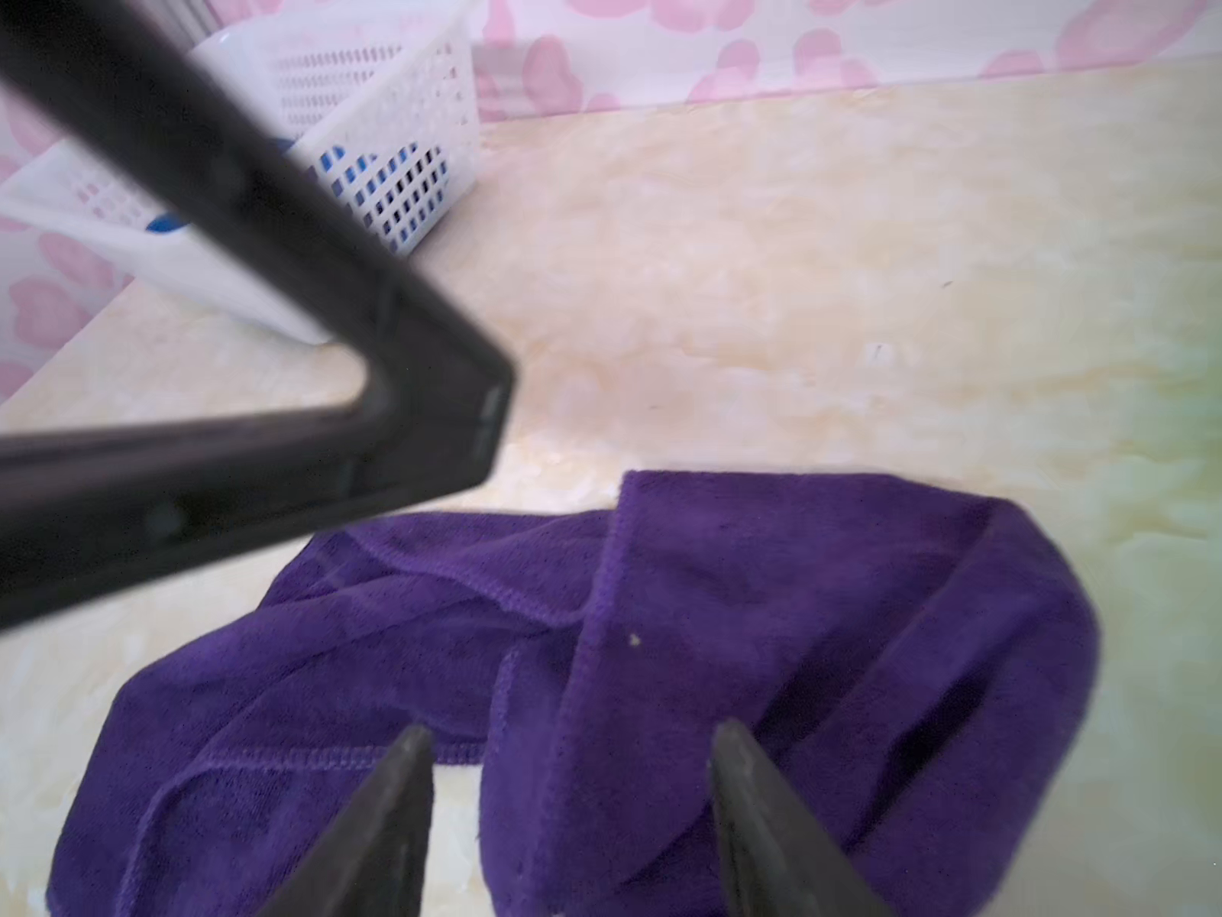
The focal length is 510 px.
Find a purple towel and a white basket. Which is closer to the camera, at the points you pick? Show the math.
Purple towel: at (869, 613), depth ~ 13.4 cm
White basket: at (400, 125), depth ~ 31.3 cm
Depths: 13.4 < 31.3
Closer to the camera: purple towel
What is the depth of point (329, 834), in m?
0.07
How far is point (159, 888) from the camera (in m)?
0.18
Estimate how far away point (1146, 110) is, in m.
0.26
